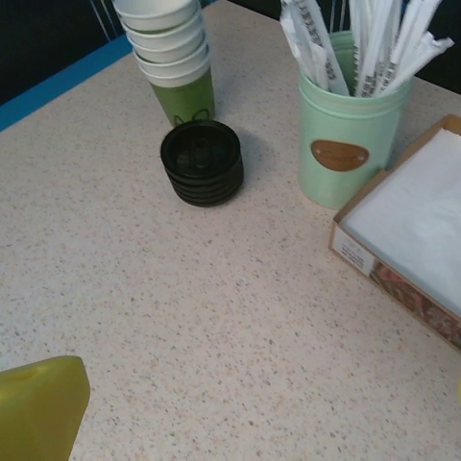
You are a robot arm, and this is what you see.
With the lid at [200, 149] as the goal, is the required motion of the napkin box at [432, 312] to the left or to the right in the image? Return JSON.
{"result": "left"}
Would the robot find the lid narrow enough for its fingers, which open to 17 cm? Return JSON.
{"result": true}
In the frame, which way do you look from the napkin box at [432, 312] to find the lid: down or up? Return JSON.
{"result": "up"}
